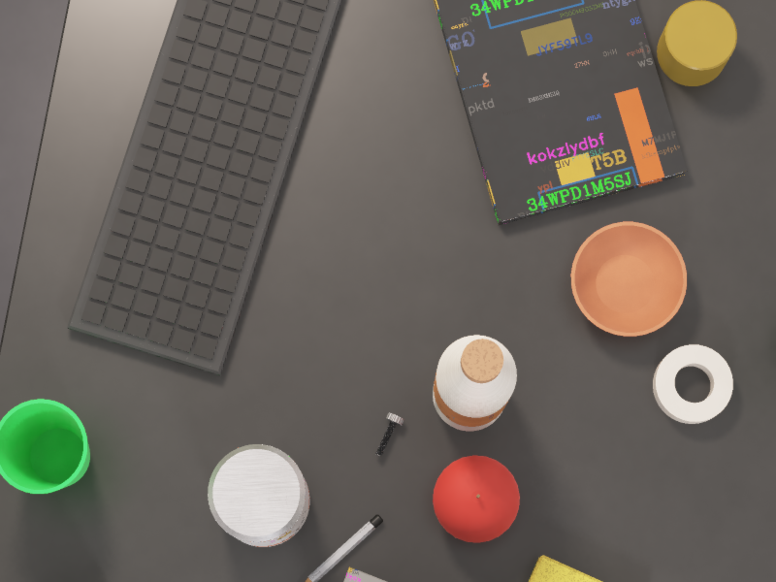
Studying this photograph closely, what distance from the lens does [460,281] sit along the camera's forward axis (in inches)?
70.02

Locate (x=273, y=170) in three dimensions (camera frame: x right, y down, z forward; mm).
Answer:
(-94, -99, 1775)

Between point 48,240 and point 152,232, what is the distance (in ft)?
0.293

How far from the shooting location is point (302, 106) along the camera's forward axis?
1.786 metres

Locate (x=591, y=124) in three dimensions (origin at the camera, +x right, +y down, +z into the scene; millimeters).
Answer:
(167, -136, 1783)

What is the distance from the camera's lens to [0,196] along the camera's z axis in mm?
2581

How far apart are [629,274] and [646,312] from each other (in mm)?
35

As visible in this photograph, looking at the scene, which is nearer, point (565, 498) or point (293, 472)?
point (293, 472)

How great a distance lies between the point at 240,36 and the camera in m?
1.792

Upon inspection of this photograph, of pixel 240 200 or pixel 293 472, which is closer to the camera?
pixel 293 472

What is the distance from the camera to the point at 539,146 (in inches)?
70.06

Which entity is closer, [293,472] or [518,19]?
[293,472]

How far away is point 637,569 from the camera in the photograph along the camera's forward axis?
1.743m

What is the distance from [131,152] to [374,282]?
0.741ft

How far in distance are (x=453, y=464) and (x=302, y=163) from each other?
283 mm

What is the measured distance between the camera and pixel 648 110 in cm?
178.5

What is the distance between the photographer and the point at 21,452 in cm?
172.7
